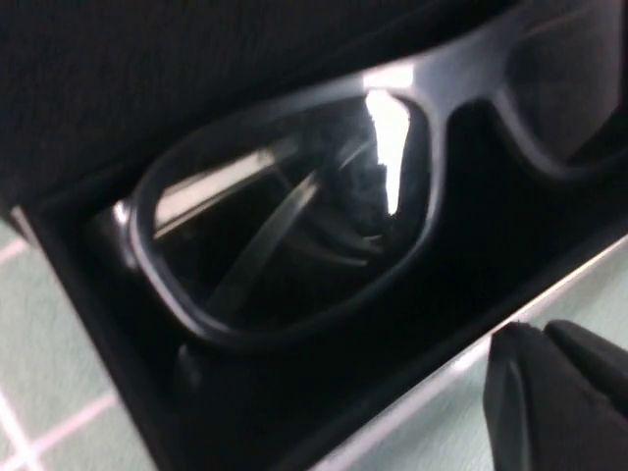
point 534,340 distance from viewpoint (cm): 10.2
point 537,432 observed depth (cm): 7.6
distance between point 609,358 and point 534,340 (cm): 1.2
